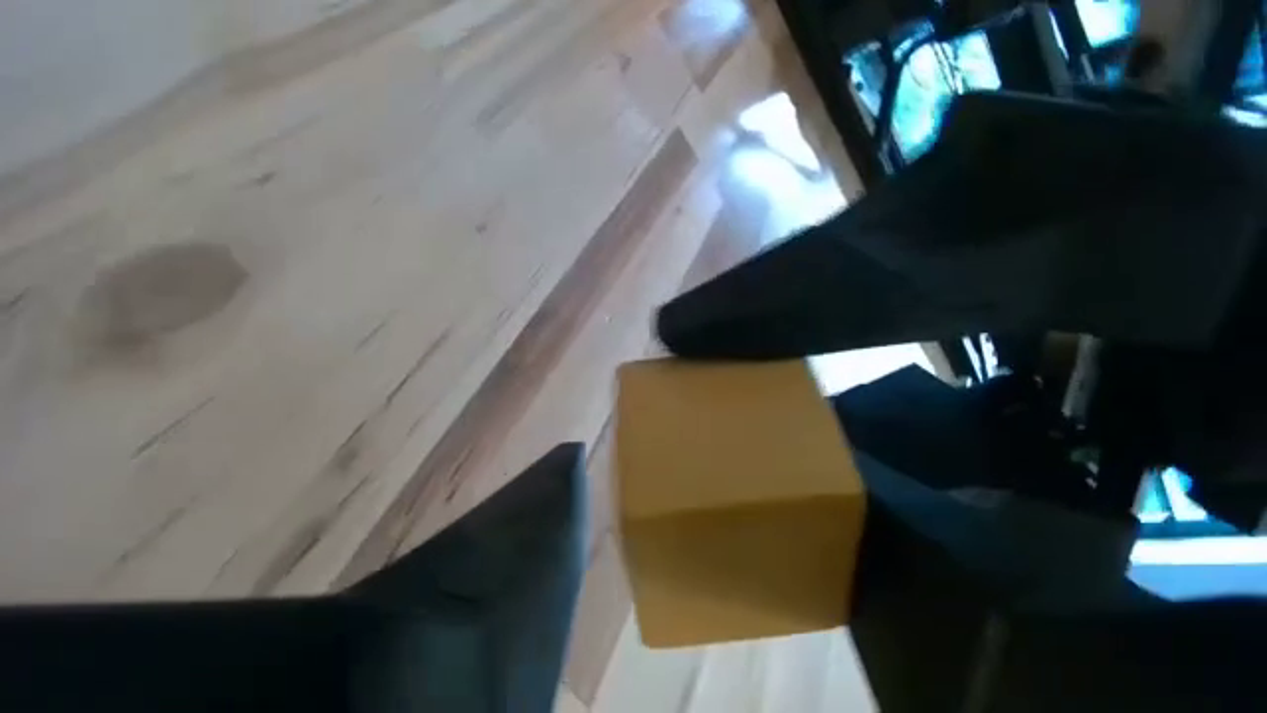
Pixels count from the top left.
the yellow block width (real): 31 mm
